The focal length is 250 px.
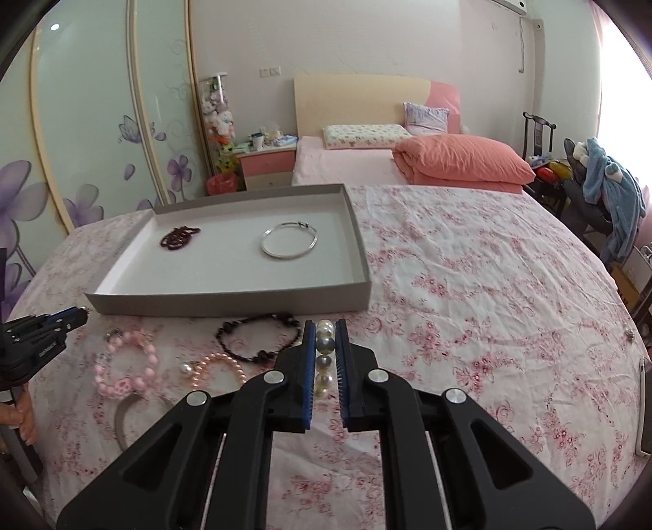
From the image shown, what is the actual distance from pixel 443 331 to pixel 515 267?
153 mm

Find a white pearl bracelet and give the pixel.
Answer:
(325, 346)

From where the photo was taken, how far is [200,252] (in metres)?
0.296

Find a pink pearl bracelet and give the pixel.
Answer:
[220, 369]

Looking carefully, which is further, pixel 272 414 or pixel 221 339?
pixel 221 339

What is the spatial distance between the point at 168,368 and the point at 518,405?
0.943 ft

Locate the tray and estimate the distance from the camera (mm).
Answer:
[228,300], 197 mm

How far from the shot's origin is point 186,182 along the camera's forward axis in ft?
5.607

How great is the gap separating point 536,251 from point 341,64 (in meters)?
2.161

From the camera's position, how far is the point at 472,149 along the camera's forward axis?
3.186 feet

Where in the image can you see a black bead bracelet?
[256, 338]

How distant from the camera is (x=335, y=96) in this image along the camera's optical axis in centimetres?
176.0

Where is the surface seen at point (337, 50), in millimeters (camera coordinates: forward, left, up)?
(1541, -102, 1794)

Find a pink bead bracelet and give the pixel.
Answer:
(126, 363)

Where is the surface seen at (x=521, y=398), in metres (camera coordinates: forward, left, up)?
(0.131, -0.154, -0.105)

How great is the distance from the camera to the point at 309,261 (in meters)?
0.271

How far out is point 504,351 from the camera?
16.7cm

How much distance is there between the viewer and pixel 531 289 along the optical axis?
21.6 centimetres

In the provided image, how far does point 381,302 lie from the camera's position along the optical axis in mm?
223

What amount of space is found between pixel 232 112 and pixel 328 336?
2.362m

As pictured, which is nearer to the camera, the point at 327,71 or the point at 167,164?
the point at 167,164

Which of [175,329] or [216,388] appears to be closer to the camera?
[216,388]
